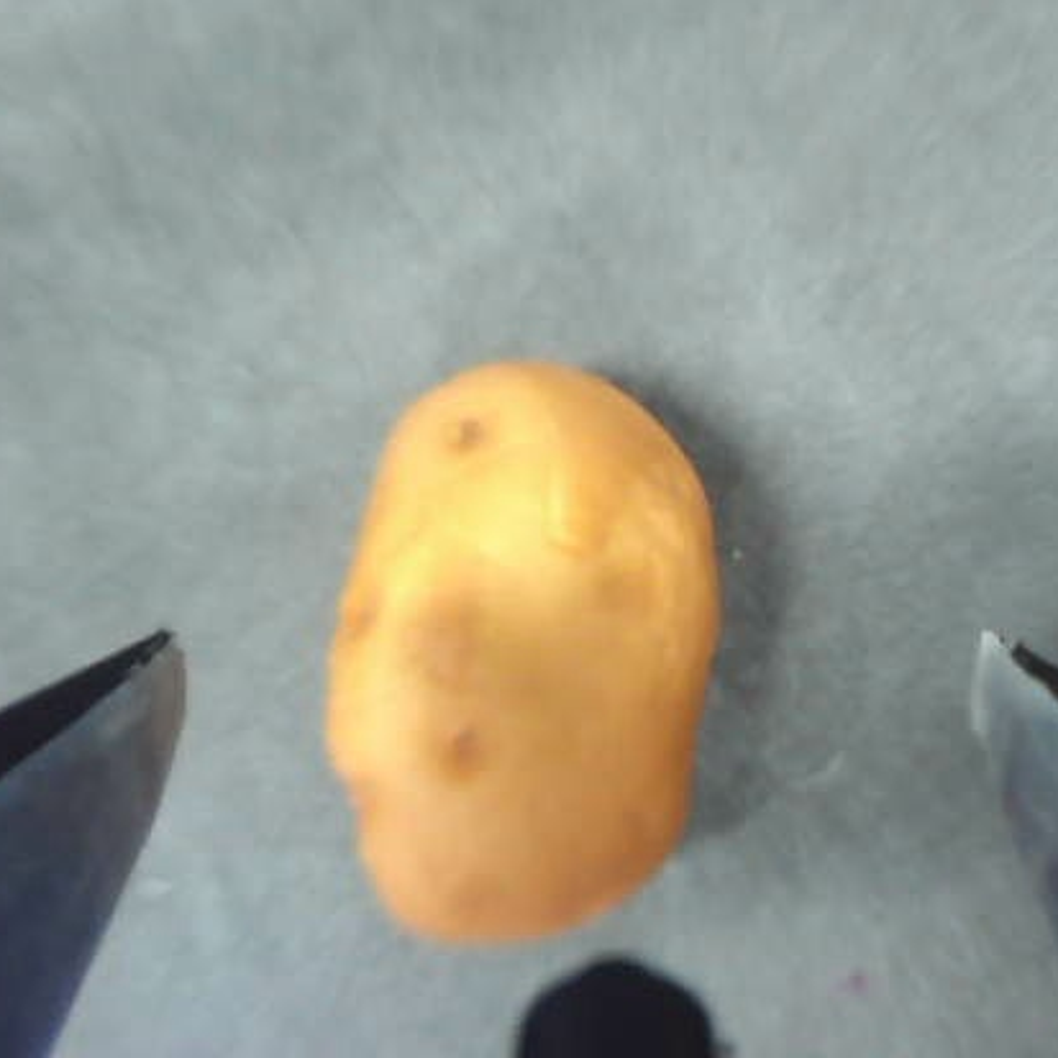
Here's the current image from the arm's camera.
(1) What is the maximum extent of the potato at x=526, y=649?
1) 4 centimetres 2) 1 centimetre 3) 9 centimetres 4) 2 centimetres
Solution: 3
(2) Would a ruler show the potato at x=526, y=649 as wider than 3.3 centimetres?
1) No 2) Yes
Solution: 2
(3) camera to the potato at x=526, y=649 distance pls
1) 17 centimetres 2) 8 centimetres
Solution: 1
